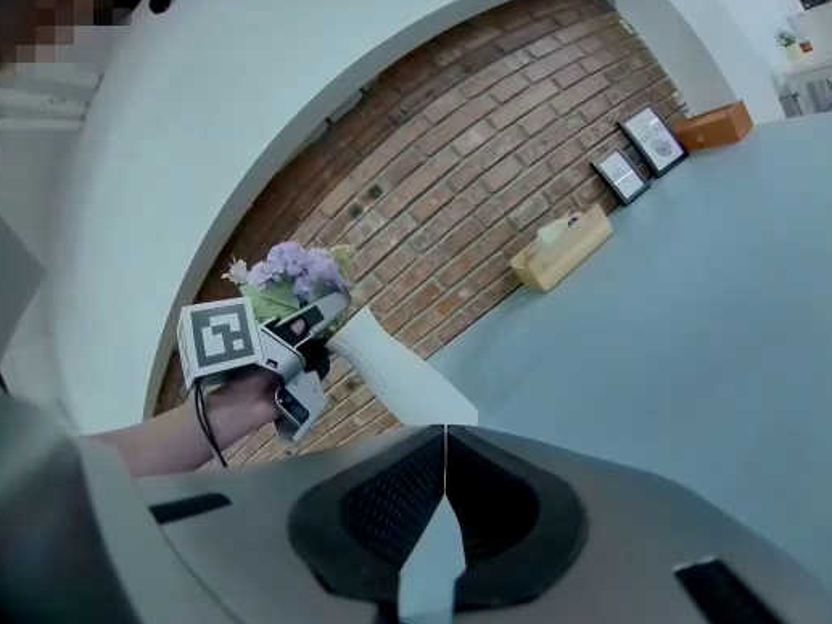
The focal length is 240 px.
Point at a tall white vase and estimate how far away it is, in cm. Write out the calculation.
Position in the image: (399, 378)
Edge pixels: (381, 404), (422, 361)
Span in the image = sqrt((422 - 381)^2 + (404 - 361)^2) = 59 px
Physical span: about 8.3 cm
Distance from the camera = focal length * physical span / span in the image = 240 * 8.3 / 59 = 33.8 cm
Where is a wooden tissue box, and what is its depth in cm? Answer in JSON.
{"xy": [539, 267], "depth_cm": 50.6}
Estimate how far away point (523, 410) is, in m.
0.31
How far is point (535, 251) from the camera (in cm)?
57.4
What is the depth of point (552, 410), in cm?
27.8
